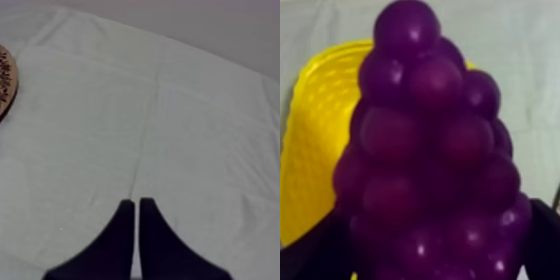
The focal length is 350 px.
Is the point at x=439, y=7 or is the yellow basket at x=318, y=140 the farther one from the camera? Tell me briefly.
The point at x=439, y=7 sits farther back.

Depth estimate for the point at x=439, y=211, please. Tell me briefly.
Its depth is about 99 millimetres.

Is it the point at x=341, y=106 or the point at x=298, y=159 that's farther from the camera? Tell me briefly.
That would be the point at x=341, y=106.

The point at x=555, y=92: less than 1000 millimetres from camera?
Yes

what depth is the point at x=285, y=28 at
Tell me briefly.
Close to 468 millimetres.

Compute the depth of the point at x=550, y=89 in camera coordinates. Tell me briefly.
About 456 millimetres from the camera.

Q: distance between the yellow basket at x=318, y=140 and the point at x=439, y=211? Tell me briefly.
Around 316 millimetres.

